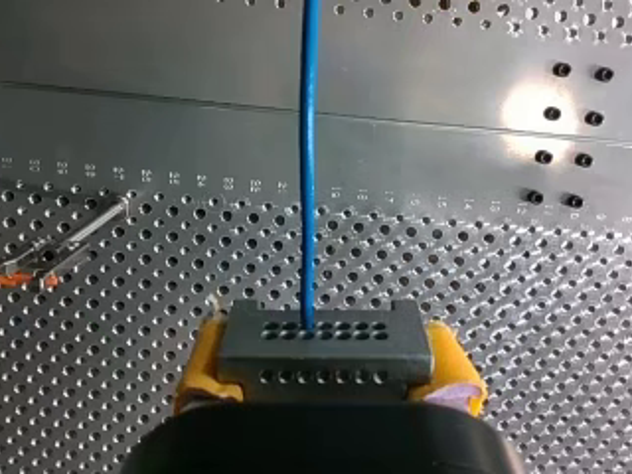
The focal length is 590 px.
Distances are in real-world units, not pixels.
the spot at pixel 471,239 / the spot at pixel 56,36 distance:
12.9 inches
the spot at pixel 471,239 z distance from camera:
17.8 inches
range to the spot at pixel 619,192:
17.5 inches
